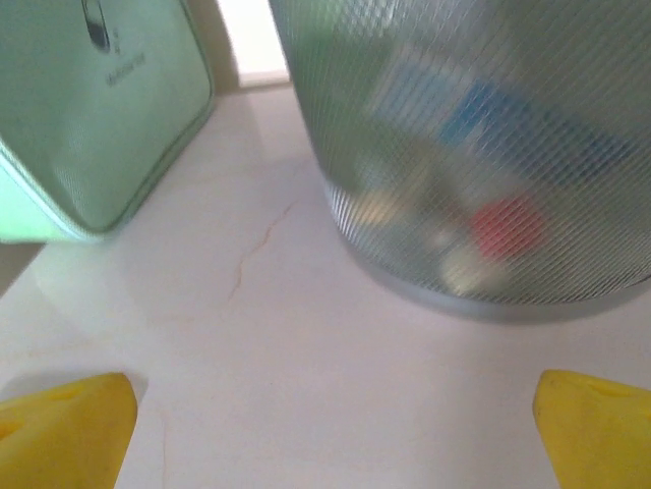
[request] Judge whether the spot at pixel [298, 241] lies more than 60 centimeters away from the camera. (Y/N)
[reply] N
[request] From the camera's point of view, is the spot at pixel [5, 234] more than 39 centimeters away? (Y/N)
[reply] N
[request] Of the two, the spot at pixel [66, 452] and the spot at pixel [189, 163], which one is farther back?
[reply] spot at pixel [189, 163]
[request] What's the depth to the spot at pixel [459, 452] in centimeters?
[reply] 16.2
